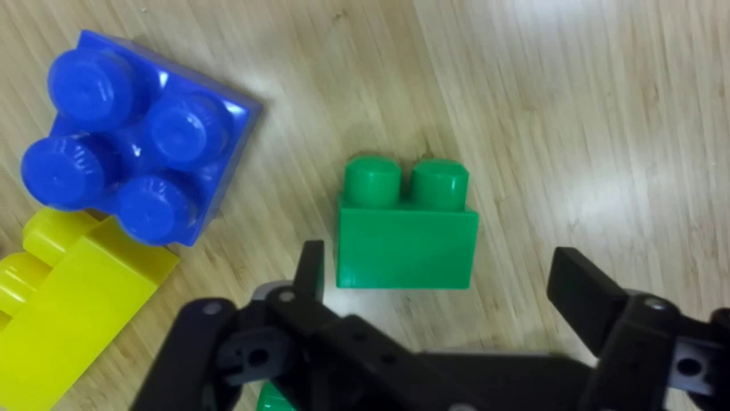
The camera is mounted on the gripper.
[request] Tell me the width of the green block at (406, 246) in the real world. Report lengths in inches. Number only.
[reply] 2.4
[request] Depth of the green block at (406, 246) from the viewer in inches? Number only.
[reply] 7.3
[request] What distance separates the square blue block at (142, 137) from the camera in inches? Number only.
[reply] 6.0
